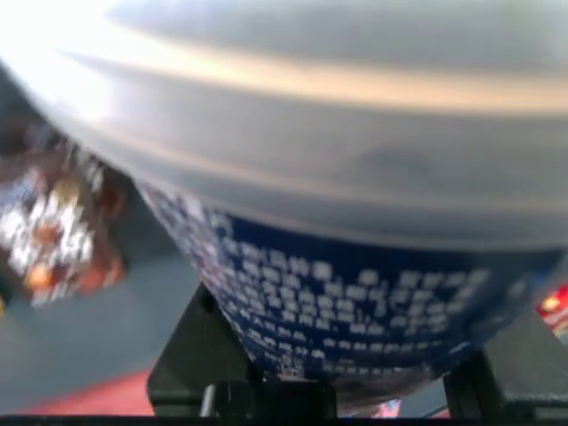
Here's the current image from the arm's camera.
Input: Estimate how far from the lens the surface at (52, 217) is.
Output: about 35.0 centimeters
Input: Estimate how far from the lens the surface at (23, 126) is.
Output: about 41.9 centimeters
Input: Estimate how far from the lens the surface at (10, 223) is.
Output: about 34.1 centimeters
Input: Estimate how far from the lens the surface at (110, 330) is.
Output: about 37.3 centimeters
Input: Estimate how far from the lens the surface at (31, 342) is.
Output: about 37.0 centimeters
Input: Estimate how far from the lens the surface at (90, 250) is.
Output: about 38.2 centimeters
